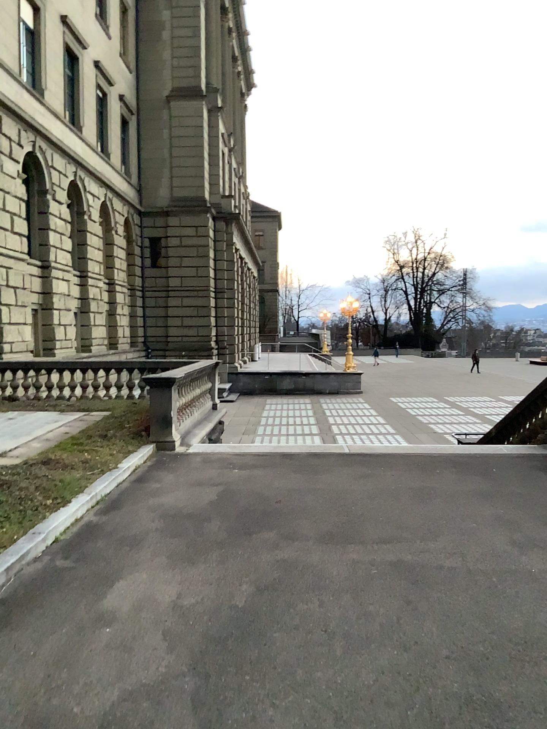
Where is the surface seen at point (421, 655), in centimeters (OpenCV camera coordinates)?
(76, 152, 308)

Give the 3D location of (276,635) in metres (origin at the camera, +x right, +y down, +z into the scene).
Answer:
(0.02, 1.51, 3.28)

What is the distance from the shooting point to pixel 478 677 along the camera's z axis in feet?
9.49

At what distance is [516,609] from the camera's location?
3.63 meters

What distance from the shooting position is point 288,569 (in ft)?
13.8

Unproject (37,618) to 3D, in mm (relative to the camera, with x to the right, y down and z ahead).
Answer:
(-1351, 1502, 3475)

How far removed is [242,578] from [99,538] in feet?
4.54

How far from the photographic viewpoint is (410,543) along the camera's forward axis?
15.4ft

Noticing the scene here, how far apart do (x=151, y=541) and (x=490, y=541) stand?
2.66 meters

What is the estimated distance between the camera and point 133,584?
13.0 feet

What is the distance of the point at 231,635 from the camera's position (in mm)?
3275

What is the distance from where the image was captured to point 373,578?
4.06 metres

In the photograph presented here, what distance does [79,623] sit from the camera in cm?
340

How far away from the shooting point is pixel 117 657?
3.03m
